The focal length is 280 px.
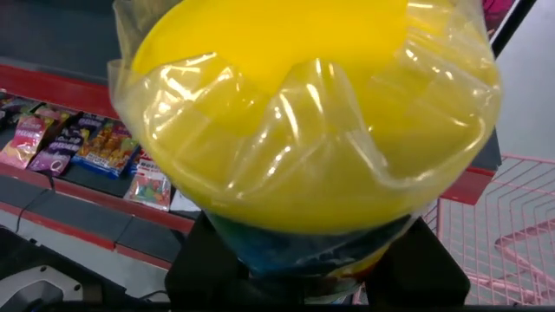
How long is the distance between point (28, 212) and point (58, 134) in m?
0.563

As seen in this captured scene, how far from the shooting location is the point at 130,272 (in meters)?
1.054

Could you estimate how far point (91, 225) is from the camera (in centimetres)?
112.0

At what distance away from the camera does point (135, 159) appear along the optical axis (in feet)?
2.545

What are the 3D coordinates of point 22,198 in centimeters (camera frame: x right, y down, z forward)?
(-105.7, 17.3, 119.0)

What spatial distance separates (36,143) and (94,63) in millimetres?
637

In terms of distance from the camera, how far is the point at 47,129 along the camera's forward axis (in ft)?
2.729

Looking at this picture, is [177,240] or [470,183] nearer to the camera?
[470,183]

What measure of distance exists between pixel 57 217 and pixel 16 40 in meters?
0.968

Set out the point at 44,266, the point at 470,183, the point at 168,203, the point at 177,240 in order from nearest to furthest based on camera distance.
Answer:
the point at 470,183, the point at 44,266, the point at 168,203, the point at 177,240

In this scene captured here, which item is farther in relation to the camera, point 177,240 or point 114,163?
point 177,240

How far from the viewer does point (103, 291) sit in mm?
390

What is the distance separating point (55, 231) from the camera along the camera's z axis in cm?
115.2

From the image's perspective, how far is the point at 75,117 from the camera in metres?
0.876

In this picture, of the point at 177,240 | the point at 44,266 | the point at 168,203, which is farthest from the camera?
the point at 177,240

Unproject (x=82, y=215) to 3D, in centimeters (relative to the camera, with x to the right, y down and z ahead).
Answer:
(-77.6, 23.7, 114.5)

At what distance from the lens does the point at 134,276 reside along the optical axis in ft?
3.433

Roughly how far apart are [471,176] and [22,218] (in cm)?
157.6

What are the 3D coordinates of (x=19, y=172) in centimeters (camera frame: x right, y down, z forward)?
(-72.4, 4.6, 80.6)

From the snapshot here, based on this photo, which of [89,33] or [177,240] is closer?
[89,33]

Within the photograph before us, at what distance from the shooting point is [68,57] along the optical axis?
0.383 meters

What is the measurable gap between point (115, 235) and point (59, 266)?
2.575 feet

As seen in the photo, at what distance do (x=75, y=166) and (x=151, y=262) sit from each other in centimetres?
46.9
